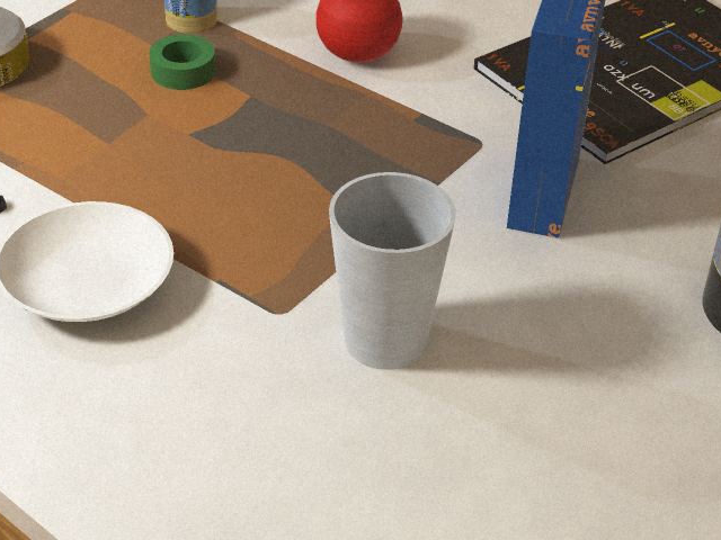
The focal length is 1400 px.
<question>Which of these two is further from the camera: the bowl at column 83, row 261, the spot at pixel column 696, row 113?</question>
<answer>The spot at pixel column 696, row 113 is further.</answer>
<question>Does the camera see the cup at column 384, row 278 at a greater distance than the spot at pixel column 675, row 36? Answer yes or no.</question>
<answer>No</answer>
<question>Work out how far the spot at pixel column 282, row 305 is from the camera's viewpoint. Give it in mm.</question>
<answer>Looks like 939 mm.</answer>
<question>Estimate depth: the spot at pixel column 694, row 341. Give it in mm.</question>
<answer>924 mm or so.</answer>
